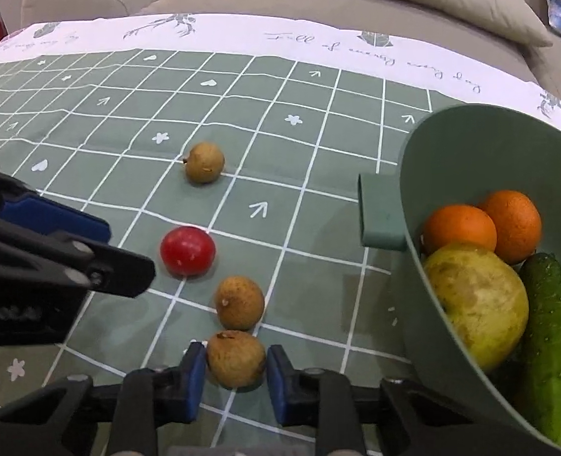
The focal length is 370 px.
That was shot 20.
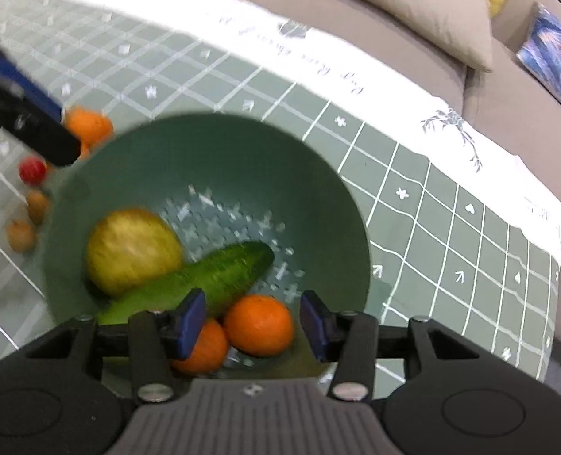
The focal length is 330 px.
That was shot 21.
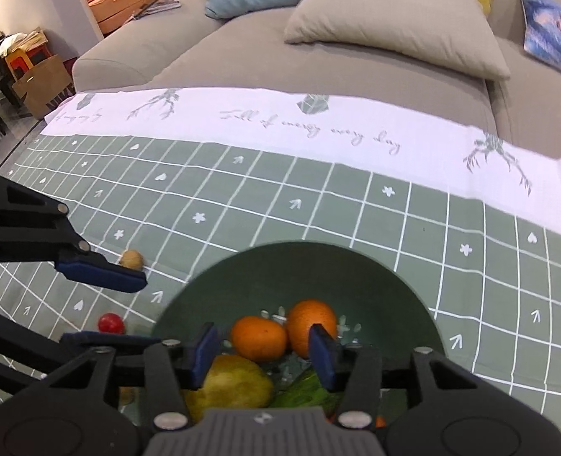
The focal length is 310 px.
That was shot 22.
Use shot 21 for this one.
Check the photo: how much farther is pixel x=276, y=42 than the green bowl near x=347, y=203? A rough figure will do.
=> 0.20 m
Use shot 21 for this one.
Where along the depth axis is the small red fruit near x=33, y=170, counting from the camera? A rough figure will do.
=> 0.23 m
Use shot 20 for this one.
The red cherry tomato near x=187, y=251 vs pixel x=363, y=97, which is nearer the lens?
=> the red cherry tomato near x=187, y=251
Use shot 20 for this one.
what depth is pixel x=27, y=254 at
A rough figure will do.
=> 0.07 m
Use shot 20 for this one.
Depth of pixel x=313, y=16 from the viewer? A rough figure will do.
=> 0.49 m
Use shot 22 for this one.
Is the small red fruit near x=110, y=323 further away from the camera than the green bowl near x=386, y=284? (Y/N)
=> Y
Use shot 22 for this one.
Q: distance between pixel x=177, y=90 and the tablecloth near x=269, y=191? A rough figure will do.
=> 0.34 m
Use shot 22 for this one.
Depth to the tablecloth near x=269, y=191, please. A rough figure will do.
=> 0.36 m
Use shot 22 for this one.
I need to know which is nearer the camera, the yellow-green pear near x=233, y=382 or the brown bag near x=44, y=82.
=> the yellow-green pear
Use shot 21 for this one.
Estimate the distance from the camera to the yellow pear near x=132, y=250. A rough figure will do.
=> 0.19 m
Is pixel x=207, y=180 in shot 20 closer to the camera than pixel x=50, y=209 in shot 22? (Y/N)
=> N
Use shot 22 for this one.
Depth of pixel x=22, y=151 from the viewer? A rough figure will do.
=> 1.46 m
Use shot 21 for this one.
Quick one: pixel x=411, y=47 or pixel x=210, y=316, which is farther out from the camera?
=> pixel x=411, y=47
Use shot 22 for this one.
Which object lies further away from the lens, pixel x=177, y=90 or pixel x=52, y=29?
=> pixel x=52, y=29
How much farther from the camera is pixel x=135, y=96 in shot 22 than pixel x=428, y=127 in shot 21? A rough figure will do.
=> 0.18 m
